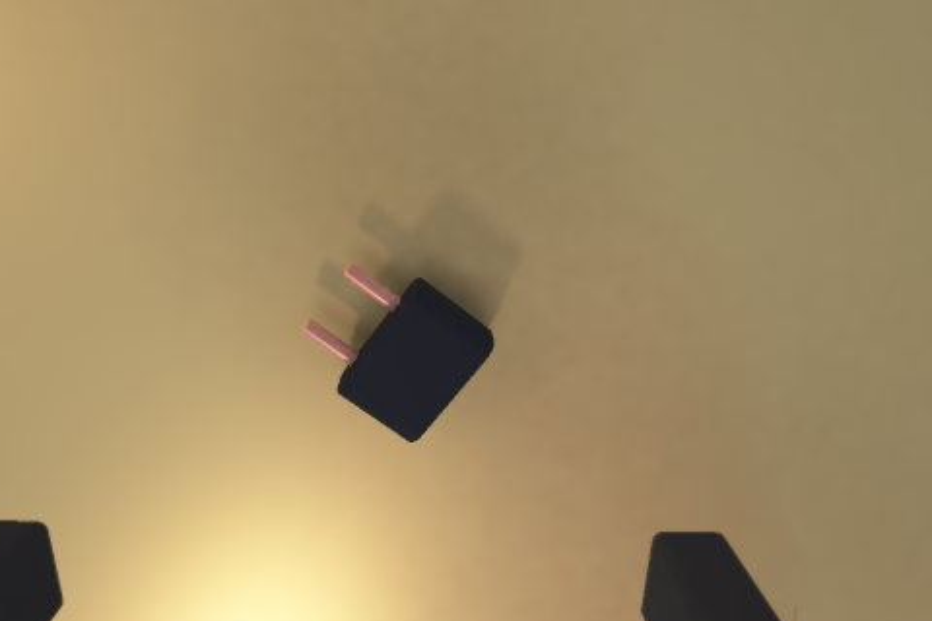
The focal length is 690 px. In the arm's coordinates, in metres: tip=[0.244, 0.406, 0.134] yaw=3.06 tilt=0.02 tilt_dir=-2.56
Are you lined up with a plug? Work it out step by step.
Plug: at (408, 356)
Spot straight below the gripper: (385, 357)
Gap right in the picture ≈ 0.006 m
Gap up in the picture ≈ -0.001 m
Picture right, in the arm's axes = (cos(yaw), sin(yaw)) = (cos(3.06), sin(3.06)) = (-0.997, 0.082)
Picture up, in the arm's axes = (-sin(yaw), cos(yaw)) = (-0.082, -0.997)
Move = gap right × picture right + gap up × picture up = 0.006 × (-0.997, 0.082) + (-0.001) × (-0.082, -0.997) = (-0.006, 0.001) m
Goal = tip + move = (0.244, 0.406) + (-0.006, 0.001) = (0.238, 0.407) m
Distance to move = √((-0.006)² + 0.001²) = 0.006 m
Lined up (within 0.02 m)? 0.006 < 0.02, so yes
